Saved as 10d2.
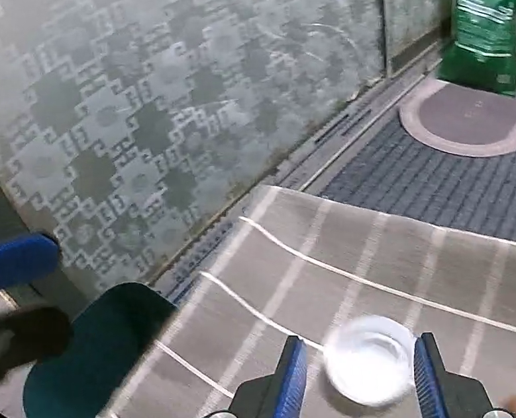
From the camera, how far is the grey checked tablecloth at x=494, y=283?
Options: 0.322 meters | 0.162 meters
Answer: 0.162 meters
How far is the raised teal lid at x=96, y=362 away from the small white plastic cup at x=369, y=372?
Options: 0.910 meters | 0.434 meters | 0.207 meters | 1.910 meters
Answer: 0.434 meters
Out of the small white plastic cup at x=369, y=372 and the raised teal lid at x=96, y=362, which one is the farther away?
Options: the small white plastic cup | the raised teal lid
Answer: the raised teal lid
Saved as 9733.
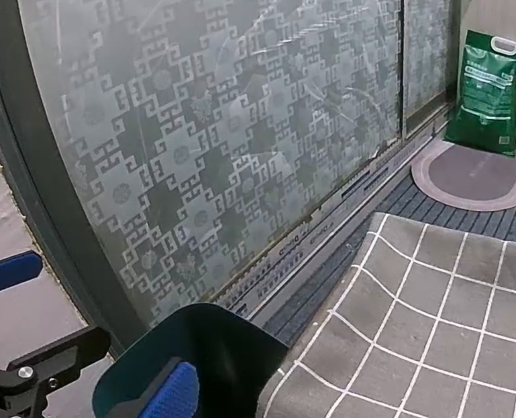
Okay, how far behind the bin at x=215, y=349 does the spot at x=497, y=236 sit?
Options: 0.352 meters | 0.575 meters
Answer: 0.352 meters
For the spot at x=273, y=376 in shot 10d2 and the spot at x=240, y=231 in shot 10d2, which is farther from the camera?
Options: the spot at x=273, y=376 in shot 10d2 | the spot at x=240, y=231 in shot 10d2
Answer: the spot at x=240, y=231 in shot 10d2
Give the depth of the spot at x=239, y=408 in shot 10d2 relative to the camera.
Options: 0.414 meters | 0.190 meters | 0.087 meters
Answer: 0.087 meters
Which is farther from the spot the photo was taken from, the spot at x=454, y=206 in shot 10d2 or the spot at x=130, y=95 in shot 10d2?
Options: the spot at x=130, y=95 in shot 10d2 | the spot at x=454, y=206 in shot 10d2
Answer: the spot at x=454, y=206 in shot 10d2
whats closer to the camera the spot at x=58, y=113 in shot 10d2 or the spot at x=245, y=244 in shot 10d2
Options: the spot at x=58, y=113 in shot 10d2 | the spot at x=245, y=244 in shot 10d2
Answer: the spot at x=245, y=244 in shot 10d2
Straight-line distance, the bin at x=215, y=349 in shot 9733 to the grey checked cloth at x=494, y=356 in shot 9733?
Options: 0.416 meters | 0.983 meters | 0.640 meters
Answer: 0.416 meters
